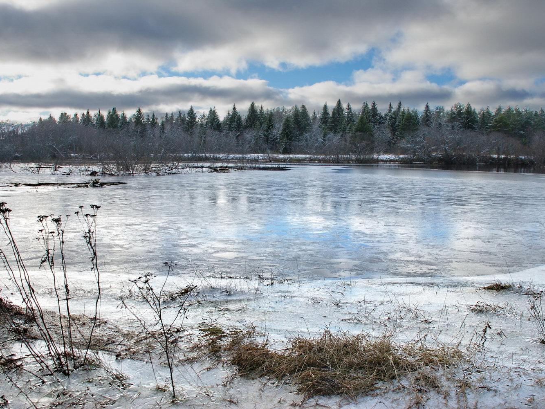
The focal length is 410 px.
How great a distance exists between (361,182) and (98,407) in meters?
25.7

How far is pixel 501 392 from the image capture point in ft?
9.27

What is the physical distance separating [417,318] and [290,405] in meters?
2.12

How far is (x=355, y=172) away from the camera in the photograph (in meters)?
40.9

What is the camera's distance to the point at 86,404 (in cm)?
265

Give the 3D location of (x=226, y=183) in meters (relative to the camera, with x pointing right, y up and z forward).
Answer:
(-3.01, 1.36, 26.20)

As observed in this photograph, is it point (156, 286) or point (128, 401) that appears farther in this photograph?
point (156, 286)

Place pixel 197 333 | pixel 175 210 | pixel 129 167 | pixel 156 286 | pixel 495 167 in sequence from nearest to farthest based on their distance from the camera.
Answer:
pixel 197 333 → pixel 156 286 → pixel 175 210 → pixel 129 167 → pixel 495 167

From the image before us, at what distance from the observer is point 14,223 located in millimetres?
10676

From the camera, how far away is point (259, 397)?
9.06ft

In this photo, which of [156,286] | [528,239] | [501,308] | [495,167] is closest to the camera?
[501,308]

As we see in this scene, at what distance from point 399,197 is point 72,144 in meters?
65.6

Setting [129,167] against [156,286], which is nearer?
[156,286]

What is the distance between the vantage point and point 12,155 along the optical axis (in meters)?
49.2

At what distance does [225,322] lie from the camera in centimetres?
406

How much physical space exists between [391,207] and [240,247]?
8174mm

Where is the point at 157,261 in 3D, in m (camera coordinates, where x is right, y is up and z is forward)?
(-2.05, -1.02, 7.12)

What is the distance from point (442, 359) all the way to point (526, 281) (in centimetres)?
369

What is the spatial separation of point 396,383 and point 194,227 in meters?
8.27

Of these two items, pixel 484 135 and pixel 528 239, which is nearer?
pixel 528 239

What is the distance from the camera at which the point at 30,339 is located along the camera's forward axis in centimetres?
347

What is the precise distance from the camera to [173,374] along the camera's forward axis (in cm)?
300

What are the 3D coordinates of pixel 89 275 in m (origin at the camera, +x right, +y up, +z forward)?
(-2.76, -1.07, 6.01)
